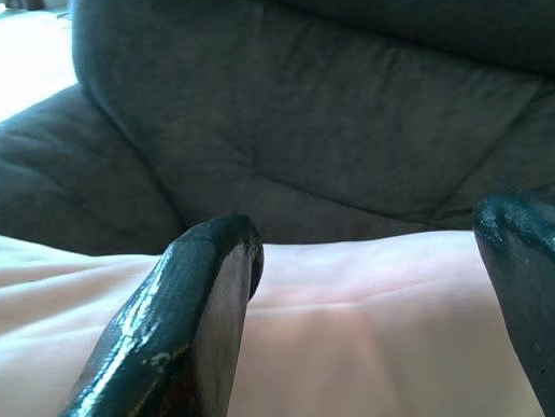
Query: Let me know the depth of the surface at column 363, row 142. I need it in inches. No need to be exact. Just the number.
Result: 19
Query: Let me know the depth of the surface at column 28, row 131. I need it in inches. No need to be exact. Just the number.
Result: 21
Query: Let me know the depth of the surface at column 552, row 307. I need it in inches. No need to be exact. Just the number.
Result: 3
